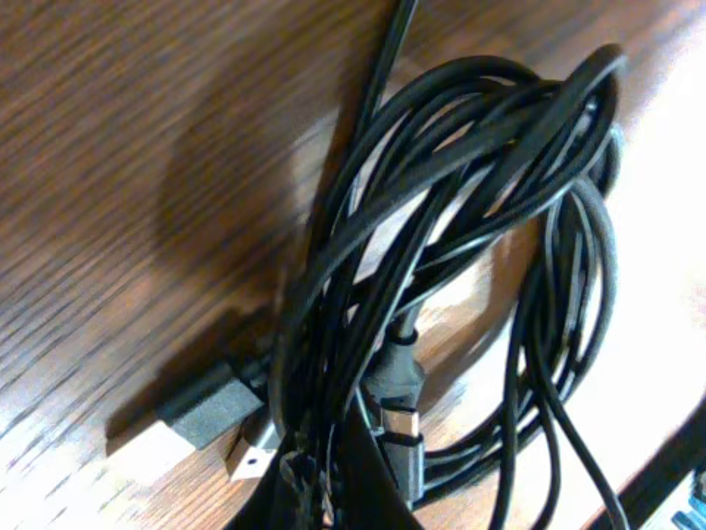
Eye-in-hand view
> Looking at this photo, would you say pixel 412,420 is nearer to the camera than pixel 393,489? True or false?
false
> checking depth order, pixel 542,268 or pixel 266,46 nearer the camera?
pixel 266,46
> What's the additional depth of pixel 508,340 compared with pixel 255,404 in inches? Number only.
2.2
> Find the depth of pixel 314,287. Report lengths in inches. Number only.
3.3
